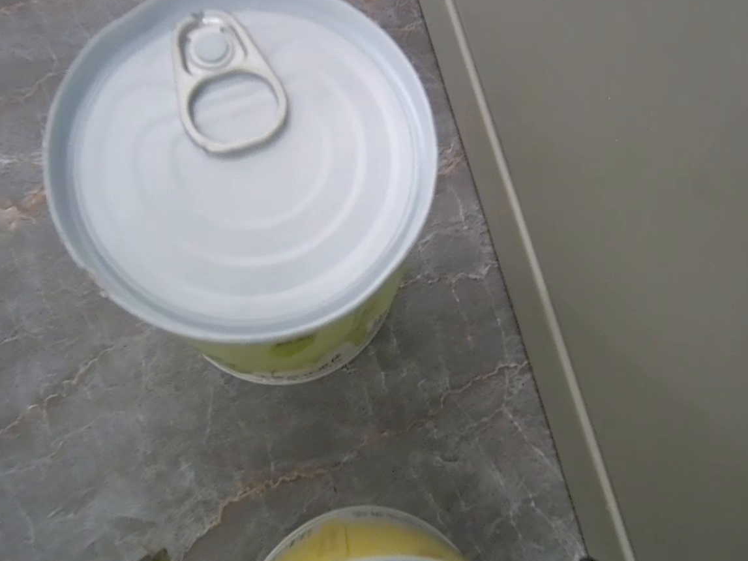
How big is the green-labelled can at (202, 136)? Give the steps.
Actual size ≈ 7.5 cm
Edge pixels: (75, 60), (405, 259)
Apparent size = √((405 - 75)² + (259 - 60)²) = 385 px
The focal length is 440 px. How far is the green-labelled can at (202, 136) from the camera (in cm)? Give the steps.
Depth = focal length · actual size / apparent size = 440 · 7.5 / 385 = 8.6 cm
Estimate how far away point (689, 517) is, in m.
0.09
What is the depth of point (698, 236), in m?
0.08
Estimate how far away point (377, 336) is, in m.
0.14
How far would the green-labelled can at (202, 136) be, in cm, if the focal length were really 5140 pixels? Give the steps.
Depth = focal length · actual size / apparent size = 5140 · 7.5 / 385 = 100.1 cm
